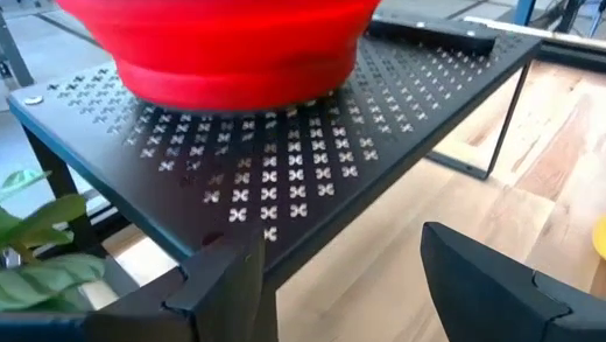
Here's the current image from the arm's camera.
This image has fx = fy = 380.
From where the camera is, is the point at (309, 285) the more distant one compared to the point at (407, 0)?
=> No
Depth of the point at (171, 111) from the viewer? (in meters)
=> 0.219
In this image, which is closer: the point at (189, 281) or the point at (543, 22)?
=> point at (189, 281)
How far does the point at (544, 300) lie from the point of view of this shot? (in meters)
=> 0.061
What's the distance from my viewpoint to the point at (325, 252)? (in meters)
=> 0.310
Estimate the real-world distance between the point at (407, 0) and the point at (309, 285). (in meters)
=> 3.777
